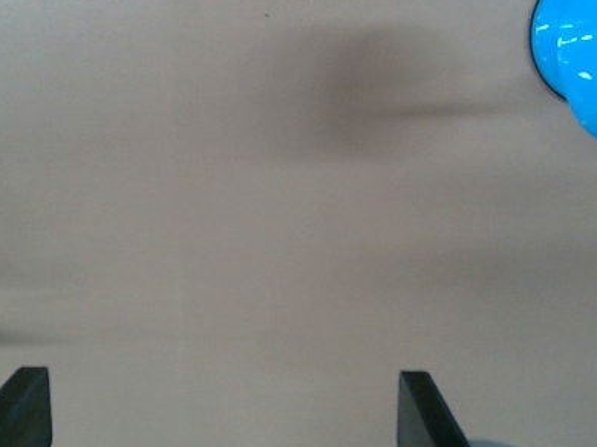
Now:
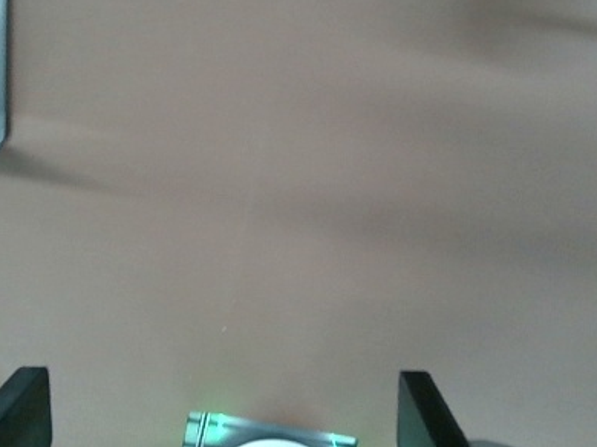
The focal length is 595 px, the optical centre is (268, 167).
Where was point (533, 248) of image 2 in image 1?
[461, 320]
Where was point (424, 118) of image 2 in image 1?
[319, 220]
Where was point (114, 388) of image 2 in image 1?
out of view
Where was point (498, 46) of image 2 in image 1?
[365, 143]
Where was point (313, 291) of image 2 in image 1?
[263, 404]
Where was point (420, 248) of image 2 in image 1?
[353, 342]
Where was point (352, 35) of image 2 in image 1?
[233, 162]
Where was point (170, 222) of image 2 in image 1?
[114, 363]
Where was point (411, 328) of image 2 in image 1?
[369, 423]
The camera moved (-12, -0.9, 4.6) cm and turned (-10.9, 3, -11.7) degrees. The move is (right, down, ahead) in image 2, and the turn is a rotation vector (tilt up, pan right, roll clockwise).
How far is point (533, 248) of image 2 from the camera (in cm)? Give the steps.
Match in image 1: (461, 320)
Lens distortion: small
With the camera's turn undone = (461, 320) rotated by (10.9, -3, 11.7) degrees = (399, 234)
Disparity in x = 399 − 533 = -134 px
Pixels from centre = 399 − 268 = 131 px
Depth = (focal length × move right − pixels from centre × move ahead) ÷ disparity = (595 × (-12) − 131 × 4.6) ÷ (-134) = (-7140 − 602.6) ÷ (-134) = -7742.6 ÷ (-134) = 57.8 cm
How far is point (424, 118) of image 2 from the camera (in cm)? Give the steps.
Match in image 1: (319, 220)
Lens distortion: small
With the camera's turn undone = (319, 220) rotated by (10.9, -3, 11.7) degrees = (288, 113)
Disparity in x = 288 − 424 = -136 px
Pixels from centre = 288 − 268 = 20 px
Depth = (focal length × move right − pixels from centre × move ahead) ÷ disparity = (595 × (-12) − 20 × 4.6) ÷ (-136) = (-7140 − 92) ÷ (-136) = -7232 ÷ (-136) = 53.2 cm
